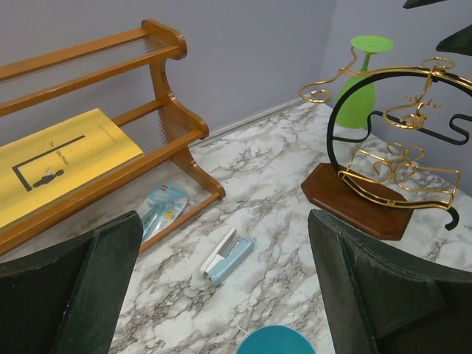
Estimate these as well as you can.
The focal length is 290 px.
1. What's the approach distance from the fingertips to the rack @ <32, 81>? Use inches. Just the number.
9.8
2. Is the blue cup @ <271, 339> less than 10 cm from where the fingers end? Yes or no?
No
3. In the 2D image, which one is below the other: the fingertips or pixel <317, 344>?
Pixel <317, 344>
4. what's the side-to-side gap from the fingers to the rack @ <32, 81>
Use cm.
25.3 left
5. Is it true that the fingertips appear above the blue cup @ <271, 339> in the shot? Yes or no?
Yes
